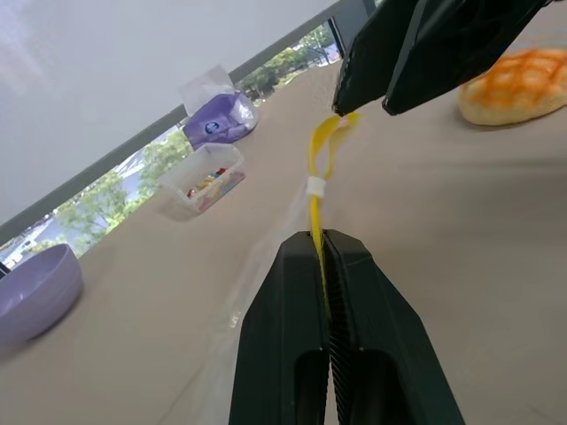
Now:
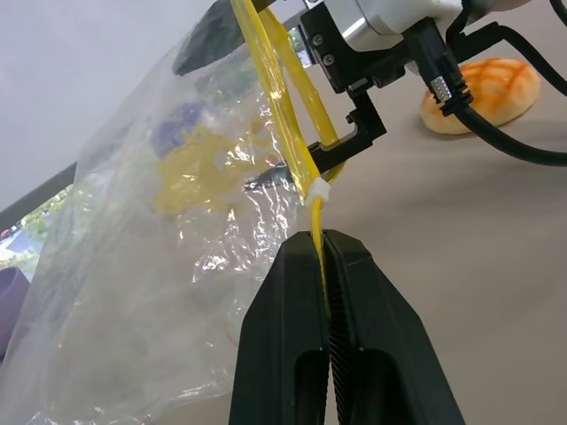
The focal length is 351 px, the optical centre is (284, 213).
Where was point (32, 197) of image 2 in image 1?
[65, 186]
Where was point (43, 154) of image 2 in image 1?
[77, 145]
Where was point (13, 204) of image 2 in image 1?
[48, 193]
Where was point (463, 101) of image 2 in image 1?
moved
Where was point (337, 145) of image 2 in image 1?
moved
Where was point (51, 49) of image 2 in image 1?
[87, 43]
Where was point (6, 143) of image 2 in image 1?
[43, 134]
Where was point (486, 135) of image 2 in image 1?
moved
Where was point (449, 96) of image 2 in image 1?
moved
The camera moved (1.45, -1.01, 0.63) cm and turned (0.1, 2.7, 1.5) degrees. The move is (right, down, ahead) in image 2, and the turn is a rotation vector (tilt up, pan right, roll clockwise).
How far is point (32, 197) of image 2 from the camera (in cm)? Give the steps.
In image 1: (65, 186)
Lens distortion: too large to triangulate
Depth ≈ 65.1 cm
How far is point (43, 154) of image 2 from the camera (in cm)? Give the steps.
In image 1: (77, 145)
Lens distortion: small
Without the rotation = (77, 145) rotated by (-0.1, -2.7, -1.5) degrees = (52, 149)
Shift in x = 52 - 43 = 9 px, too small to triangulate
Depth ≈ 65.8 cm
